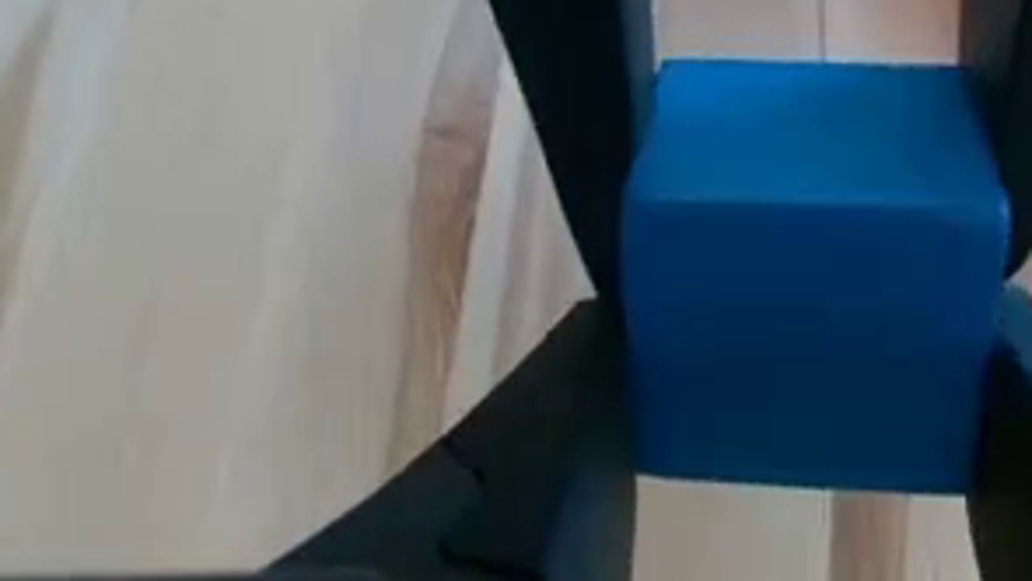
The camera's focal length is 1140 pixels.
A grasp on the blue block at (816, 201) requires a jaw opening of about 1.2 in.
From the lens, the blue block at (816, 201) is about 3.5 in away.
